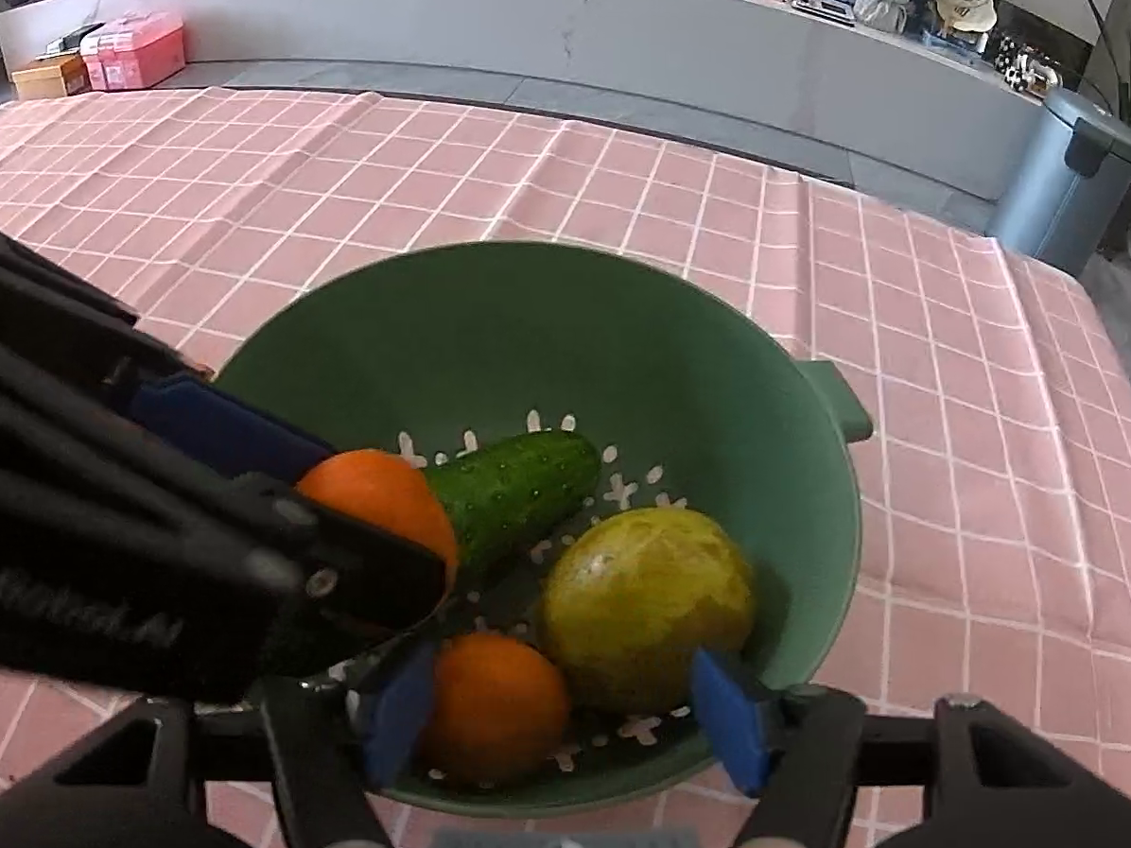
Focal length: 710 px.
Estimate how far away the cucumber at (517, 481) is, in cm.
23.9
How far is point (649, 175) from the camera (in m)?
0.443
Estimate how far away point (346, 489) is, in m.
0.145
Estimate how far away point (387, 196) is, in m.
0.404
